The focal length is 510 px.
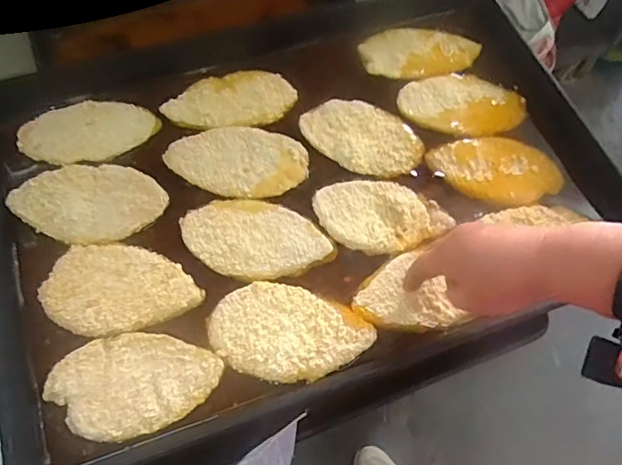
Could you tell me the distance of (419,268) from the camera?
43.0 centimetres

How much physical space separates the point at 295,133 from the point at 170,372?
0.279 m

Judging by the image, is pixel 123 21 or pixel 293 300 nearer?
pixel 293 300

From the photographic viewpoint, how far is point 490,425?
121.5 cm

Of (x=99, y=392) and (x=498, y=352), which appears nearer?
(x=99, y=392)

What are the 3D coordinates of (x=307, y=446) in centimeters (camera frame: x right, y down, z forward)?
(-0.9, 49.2, 114.9)

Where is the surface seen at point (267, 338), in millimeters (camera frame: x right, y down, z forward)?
(-39, 95, 449)

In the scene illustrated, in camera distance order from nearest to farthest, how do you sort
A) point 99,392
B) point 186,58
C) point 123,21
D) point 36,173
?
point 99,392 → point 36,173 → point 186,58 → point 123,21

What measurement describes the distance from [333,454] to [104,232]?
86.3 centimetres

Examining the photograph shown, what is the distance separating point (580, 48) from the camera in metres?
1.587

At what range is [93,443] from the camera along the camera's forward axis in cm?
41.4

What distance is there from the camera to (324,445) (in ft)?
3.781

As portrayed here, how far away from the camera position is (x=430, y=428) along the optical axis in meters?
1.212

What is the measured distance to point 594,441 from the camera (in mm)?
1152

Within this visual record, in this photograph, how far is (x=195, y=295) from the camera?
1.529 ft

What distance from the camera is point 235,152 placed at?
535 mm

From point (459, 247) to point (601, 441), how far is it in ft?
3.435

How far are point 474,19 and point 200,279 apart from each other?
456mm

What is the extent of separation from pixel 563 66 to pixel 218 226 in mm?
1527

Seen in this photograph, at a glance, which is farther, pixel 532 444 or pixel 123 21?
pixel 532 444

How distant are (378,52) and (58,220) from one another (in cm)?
40.1

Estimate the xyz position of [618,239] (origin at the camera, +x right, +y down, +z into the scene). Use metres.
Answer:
(0.189, 0.004, 0.315)

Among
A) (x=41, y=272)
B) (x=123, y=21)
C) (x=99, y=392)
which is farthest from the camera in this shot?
(x=123, y=21)
